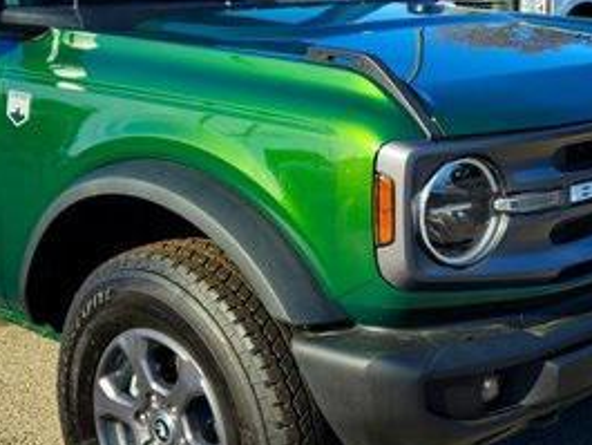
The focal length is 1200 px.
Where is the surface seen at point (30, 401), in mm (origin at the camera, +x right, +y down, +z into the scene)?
(-935, 629, 4183)

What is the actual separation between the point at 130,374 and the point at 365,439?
79cm

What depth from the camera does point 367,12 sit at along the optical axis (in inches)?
148

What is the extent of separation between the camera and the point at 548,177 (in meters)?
2.71

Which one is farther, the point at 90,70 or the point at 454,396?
the point at 90,70

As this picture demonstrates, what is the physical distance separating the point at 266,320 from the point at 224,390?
0.19 metres

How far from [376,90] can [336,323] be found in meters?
0.51

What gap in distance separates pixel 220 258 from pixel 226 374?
0.94ft

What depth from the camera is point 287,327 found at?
8.75 ft

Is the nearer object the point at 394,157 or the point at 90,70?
the point at 394,157

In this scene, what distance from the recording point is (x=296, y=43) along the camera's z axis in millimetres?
3021

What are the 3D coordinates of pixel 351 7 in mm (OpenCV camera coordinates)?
(177, -684, 3848)

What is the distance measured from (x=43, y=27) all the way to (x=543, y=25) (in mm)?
1481

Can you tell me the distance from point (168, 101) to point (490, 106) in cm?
77

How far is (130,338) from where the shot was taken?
9.75ft

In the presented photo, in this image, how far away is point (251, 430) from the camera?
2666 mm

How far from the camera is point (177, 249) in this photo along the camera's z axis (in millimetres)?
2885

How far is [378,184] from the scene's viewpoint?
2.51 metres

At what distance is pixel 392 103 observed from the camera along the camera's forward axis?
257cm

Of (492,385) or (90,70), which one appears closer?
(492,385)

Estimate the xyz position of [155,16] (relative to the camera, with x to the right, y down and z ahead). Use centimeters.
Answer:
(-41, -59, 343)
